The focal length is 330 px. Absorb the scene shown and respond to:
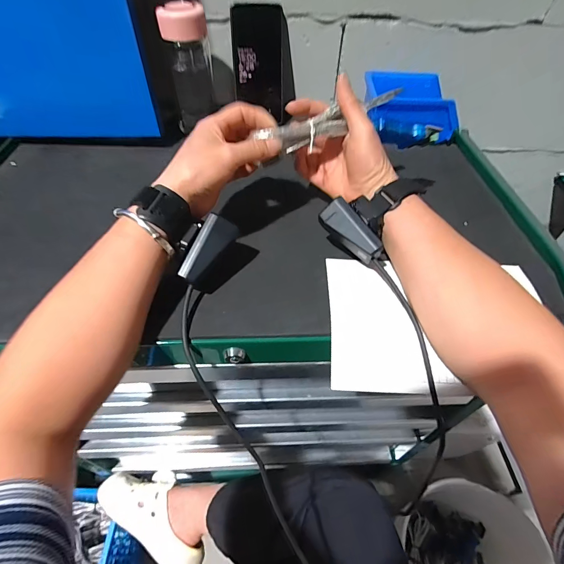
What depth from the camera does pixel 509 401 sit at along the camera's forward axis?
0.778ft

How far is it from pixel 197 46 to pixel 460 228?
1.424 ft

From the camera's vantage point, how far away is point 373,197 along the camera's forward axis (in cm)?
34.1

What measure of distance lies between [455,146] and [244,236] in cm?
39.4

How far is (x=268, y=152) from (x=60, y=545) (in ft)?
1.075

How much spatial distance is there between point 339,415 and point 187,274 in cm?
34.4

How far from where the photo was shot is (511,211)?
40.7 cm

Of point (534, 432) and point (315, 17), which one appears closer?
point (534, 432)

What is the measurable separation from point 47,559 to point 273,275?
25.9 centimetres

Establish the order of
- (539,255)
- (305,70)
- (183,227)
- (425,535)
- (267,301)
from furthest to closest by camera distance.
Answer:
1. (425,535)
2. (305,70)
3. (539,255)
4. (267,301)
5. (183,227)

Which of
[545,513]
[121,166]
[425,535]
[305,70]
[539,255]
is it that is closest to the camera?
[545,513]

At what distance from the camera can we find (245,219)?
40.9 centimetres

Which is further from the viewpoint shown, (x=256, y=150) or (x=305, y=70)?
(x=305, y=70)

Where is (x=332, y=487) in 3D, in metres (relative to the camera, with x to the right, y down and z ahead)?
(0.066, 0.267, 0.430)

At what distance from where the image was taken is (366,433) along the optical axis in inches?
23.34

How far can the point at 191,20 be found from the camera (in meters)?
0.435

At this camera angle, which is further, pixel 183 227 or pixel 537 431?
pixel 183 227

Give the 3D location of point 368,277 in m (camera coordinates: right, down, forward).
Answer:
(0.095, -0.005, 0.363)

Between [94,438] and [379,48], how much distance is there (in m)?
0.814

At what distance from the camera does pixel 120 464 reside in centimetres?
73.8

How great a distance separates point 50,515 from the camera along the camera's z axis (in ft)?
0.611

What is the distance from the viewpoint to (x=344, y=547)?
15.34 inches

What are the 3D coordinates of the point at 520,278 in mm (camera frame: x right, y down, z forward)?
(255, -4, 354)
